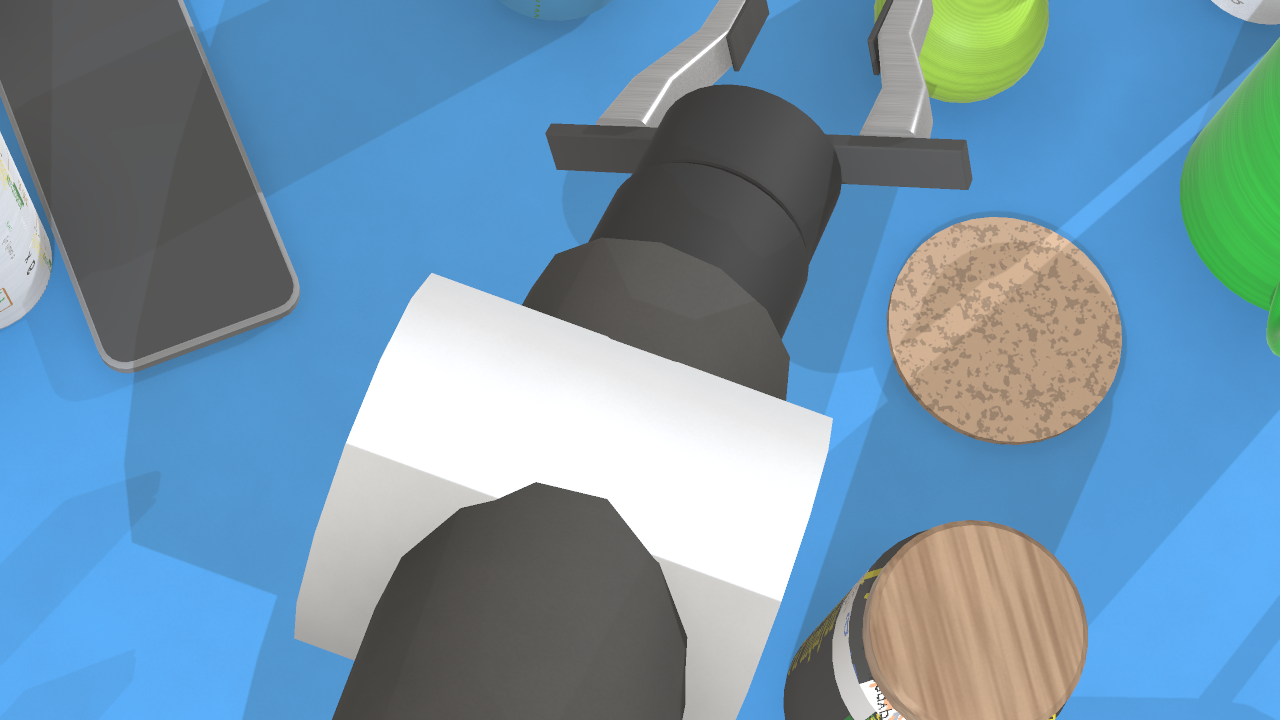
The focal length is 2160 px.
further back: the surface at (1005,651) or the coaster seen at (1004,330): The coaster seen at (1004,330).
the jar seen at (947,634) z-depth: 60.9 centimetres.
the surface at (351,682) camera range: 47.7 centimetres.
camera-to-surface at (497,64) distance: 81.1 centimetres.
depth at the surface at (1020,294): 79.8 centimetres.
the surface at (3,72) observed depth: 78.3 centimetres.
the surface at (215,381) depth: 76.3 centimetres.
